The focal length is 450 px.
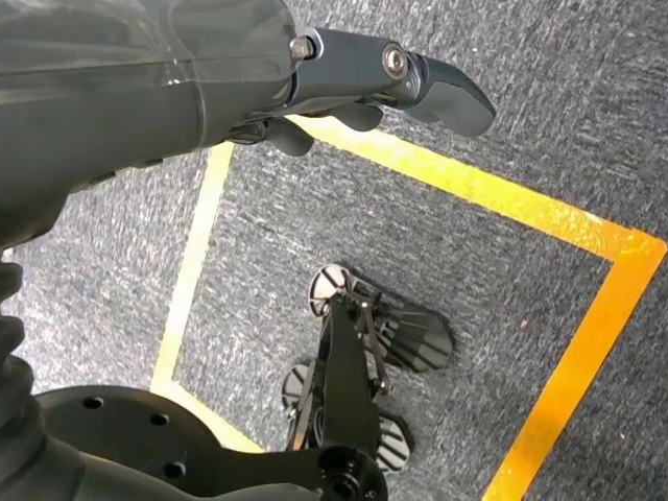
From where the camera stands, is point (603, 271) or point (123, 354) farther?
point (123, 354)

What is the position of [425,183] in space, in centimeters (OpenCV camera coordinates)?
(13.3, -9.7, 65.1)

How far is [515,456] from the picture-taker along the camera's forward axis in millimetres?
635

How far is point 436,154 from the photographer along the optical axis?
25.16 inches

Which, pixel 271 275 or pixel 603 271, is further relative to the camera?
pixel 271 275

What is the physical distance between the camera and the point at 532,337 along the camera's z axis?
23.97 inches

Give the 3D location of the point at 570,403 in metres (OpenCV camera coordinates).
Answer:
(0.322, 0.208, 0.596)

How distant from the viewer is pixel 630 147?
1.756 ft

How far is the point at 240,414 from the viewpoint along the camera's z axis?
845mm

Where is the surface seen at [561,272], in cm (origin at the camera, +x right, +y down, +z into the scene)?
(30.1, 3.0, 58.5)

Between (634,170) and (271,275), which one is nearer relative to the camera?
(634,170)

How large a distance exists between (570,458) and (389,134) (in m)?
0.523

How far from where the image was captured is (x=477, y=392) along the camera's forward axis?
65.0cm

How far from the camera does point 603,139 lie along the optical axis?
54.7 cm

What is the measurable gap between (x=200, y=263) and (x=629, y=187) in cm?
69.0

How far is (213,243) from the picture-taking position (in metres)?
0.827

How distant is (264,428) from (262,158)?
48.2 centimetres

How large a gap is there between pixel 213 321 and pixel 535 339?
21.87 inches

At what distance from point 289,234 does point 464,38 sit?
15.48 inches

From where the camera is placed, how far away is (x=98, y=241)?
95.5cm

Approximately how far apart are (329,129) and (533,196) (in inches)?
12.54
